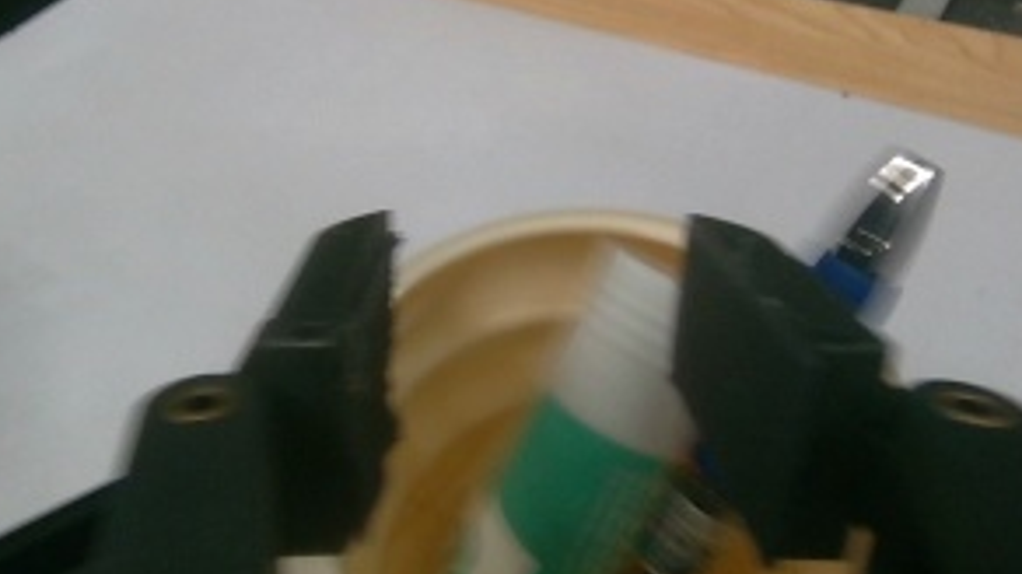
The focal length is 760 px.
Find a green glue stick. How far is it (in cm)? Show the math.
Pixel: (568, 509)
Edges: (515, 448), (648, 518)
Span in the image = sqrt((648 - 515)**2 + (518 - 448)**2) = 150 px
True span ~ 2.3 cm
Distance from the camera = focal length * true span / span in the image = 760 * 2.3 / 150 = 11.7 cm
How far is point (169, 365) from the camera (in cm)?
24.8
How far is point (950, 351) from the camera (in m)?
0.216
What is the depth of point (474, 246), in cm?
13.5
